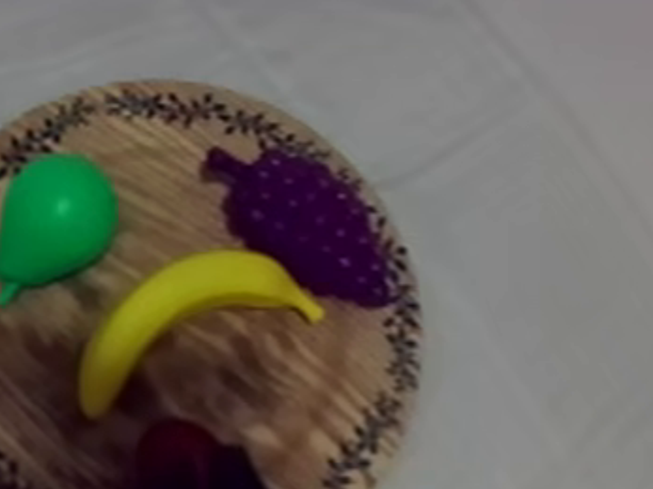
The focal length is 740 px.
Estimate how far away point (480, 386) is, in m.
0.450
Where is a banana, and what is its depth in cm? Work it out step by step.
Position in the image: (232, 277)
Opposite edges: (82, 363), (287, 273)
Apparent size = √((287 − 82)² + (363 − 273)²) = 224 px
Physical size ≈ 12.5 cm
Depth = focal length × physical size / apparent size = 740 × 12.5 / 224 = 41.3 cm
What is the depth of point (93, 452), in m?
0.393
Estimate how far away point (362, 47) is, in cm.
49.9
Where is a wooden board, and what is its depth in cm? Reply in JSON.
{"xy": [298, 388], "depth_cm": 42.3}
